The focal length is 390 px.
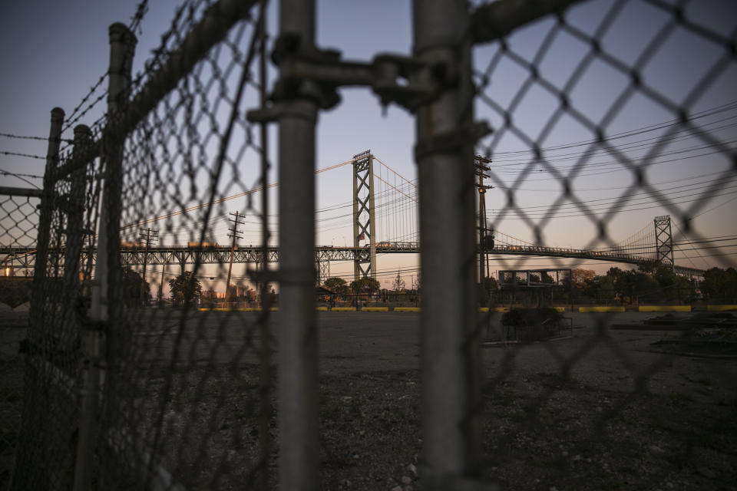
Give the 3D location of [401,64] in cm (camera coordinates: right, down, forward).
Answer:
(4, -24, 52)

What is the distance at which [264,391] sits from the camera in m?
0.67

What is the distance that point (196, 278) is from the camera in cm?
106

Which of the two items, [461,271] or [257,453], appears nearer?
[461,271]

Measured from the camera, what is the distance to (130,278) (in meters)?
1.64

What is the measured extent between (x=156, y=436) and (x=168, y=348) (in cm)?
788

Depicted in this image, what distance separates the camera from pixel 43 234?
2.27 m

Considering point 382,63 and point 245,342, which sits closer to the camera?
point 382,63

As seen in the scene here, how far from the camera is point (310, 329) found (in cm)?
58

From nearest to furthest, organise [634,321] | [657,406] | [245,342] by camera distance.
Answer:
1. [245,342]
2. [657,406]
3. [634,321]

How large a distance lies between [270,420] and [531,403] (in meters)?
2.52

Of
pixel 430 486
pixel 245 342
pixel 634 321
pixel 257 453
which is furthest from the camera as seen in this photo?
pixel 634 321

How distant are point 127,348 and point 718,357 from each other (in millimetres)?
7824

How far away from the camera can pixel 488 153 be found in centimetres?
65

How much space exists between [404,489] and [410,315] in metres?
17.8

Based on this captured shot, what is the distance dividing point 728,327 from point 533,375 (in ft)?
15.2

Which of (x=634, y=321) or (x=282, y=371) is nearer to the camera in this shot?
(x=282, y=371)

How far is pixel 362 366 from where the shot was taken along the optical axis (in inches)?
230

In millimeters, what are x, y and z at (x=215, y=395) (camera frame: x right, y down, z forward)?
(-1632, 1600, 4105)

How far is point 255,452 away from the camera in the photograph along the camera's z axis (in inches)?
108

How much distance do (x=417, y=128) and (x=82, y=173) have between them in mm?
2056

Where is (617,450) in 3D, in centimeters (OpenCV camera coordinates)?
(175, 145, 271)

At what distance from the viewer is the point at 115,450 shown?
130 centimetres
